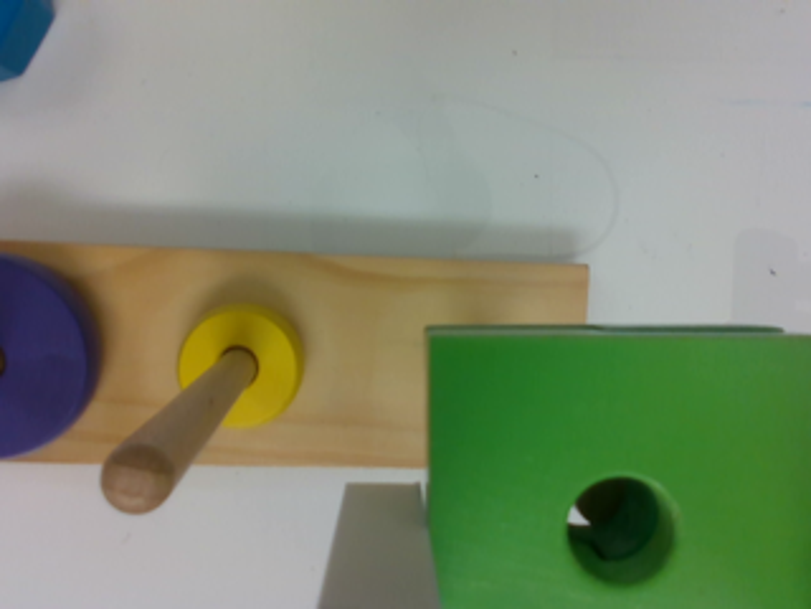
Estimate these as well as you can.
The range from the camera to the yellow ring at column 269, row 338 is 288 mm.
